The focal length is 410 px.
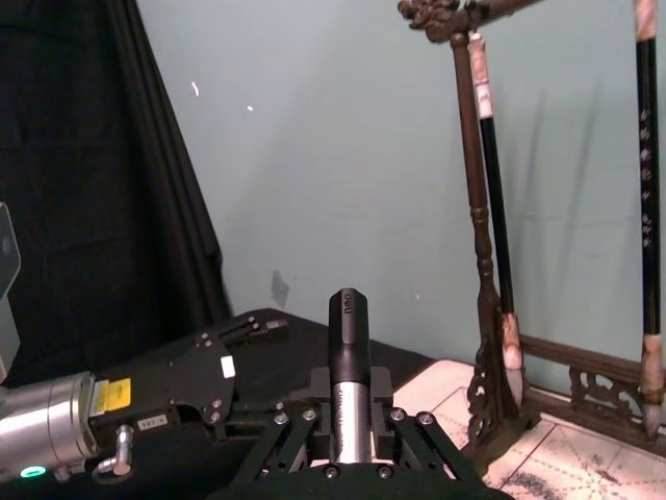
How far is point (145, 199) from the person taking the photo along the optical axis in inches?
34.70

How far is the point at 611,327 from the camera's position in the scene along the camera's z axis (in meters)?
0.351

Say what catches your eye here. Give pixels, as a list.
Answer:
- water-based marker (350,365)

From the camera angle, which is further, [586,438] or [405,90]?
[405,90]

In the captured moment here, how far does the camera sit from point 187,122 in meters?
0.890

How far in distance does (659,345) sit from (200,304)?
2.687 feet

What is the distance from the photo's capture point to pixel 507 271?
285 mm

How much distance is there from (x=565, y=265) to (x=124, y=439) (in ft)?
1.239

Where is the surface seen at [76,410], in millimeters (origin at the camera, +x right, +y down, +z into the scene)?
(-162, 103, 259)

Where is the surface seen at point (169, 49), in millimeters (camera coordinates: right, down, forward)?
(-342, -424, 859)

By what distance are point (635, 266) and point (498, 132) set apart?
16.1 centimetres

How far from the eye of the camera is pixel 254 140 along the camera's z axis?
0.706 m

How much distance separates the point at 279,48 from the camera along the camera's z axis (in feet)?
1.928

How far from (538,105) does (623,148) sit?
0.075 m

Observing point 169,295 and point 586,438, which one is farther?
point 169,295

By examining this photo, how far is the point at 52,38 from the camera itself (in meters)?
0.766

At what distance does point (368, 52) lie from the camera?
473 mm

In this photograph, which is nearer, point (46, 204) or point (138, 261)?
point (46, 204)
